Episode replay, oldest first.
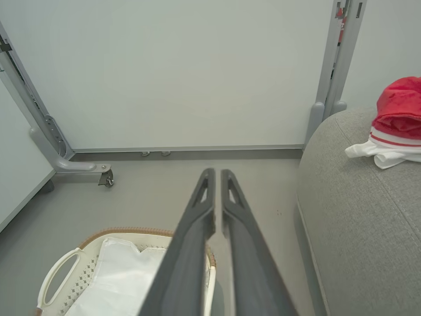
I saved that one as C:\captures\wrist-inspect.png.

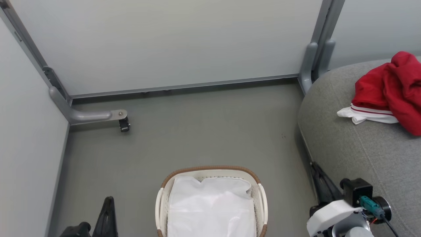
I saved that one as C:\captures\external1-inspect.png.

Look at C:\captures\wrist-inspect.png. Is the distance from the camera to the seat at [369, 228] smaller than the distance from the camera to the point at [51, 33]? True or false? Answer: True
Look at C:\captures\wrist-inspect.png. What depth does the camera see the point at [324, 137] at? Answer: Roughly 41.1 cm
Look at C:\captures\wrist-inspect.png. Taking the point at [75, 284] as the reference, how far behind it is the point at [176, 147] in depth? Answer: Roughly 41.0 cm
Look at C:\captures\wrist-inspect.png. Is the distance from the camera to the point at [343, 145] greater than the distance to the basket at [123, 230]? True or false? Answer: False
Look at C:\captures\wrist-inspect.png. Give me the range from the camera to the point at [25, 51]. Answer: Roughly 66.3 cm
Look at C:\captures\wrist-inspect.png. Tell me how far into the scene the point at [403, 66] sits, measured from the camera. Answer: Roughly 58.5 cm
